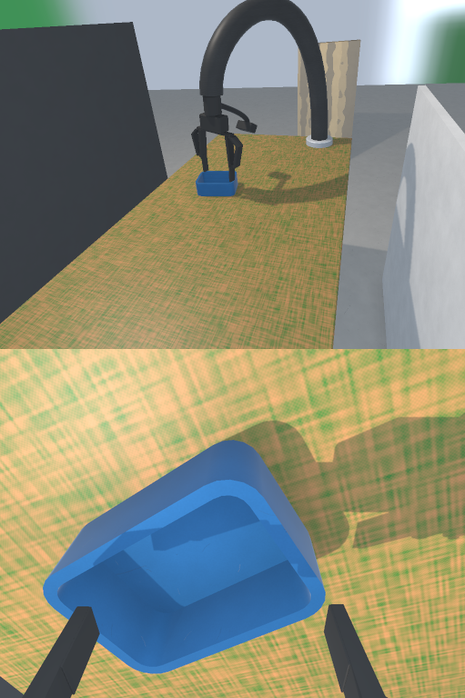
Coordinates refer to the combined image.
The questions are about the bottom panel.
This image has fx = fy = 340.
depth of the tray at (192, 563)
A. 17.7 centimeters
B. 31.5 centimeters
A
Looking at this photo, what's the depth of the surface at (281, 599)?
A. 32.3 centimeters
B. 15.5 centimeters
B
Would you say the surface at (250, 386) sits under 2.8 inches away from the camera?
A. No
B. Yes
A
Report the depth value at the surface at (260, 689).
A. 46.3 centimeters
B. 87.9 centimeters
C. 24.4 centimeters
C
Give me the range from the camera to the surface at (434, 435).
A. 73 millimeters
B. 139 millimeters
B
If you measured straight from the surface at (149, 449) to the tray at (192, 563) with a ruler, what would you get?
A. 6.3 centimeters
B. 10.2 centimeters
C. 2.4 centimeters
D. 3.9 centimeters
A
